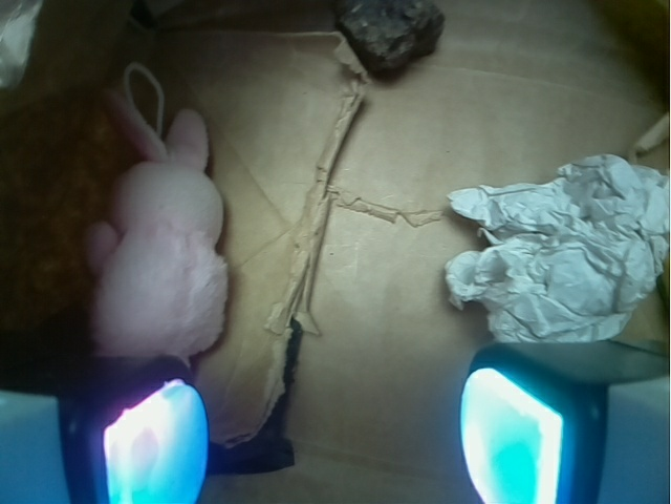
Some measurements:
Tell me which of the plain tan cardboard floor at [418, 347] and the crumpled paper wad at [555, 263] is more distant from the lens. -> the plain tan cardboard floor
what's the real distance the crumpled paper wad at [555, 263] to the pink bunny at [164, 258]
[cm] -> 10.6 centimetres
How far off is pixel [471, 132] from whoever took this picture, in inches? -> 5.0 inches
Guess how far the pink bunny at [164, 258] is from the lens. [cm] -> 9.7 centimetres
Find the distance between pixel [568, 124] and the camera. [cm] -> 12.5 centimetres
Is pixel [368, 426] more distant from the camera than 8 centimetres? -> yes
